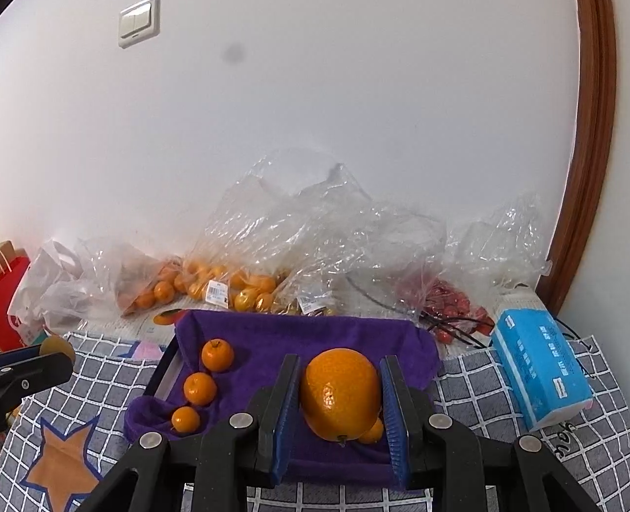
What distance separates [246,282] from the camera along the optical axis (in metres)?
0.478

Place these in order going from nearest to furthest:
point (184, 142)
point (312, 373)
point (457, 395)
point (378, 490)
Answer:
point (312, 373), point (378, 490), point (457, 395), point (184, 142)

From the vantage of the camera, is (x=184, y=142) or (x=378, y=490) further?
(x=184, y=142)

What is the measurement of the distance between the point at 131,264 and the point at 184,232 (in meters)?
0.135

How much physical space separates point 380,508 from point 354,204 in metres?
0.393

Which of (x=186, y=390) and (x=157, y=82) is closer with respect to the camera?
(x=186, y=390)

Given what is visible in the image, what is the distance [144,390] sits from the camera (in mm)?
301

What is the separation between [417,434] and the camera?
0.065m

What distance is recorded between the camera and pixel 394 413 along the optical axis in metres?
0.079

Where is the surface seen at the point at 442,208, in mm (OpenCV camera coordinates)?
(215, -84, 483)

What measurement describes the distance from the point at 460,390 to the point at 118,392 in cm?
45.9

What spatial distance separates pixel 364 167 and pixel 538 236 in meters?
0.298

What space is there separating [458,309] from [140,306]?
53.6cm

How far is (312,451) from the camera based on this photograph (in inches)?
10.44

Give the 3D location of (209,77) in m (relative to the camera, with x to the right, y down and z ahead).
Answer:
(-0.173, -0.289, 0.405)

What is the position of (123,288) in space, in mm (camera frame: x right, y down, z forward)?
(-318, 45, 427)

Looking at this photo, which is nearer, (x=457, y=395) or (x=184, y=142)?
(x=457, y=395)

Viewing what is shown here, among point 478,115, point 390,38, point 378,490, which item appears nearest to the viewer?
point 378,490

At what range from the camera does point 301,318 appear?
0.404 meters

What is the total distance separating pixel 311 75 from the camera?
0.400 metres

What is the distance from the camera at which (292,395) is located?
0.091 metres

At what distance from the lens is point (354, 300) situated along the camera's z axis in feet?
1.392

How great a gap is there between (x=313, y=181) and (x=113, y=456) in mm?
489
